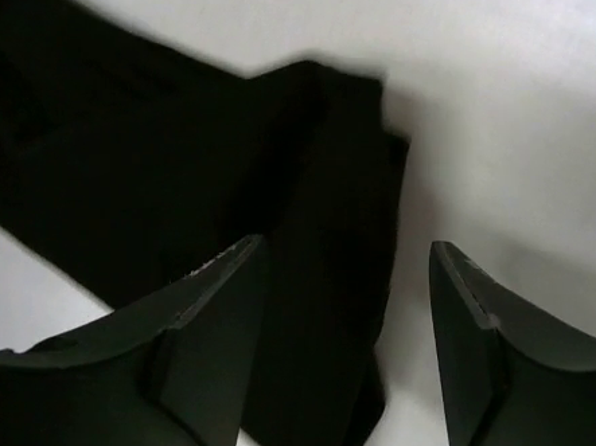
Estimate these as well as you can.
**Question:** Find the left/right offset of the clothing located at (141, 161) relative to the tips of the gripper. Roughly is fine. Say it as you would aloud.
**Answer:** one hundred three millimetres left

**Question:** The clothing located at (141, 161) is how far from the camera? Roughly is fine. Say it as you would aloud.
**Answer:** two hundred fifty-one millimetres

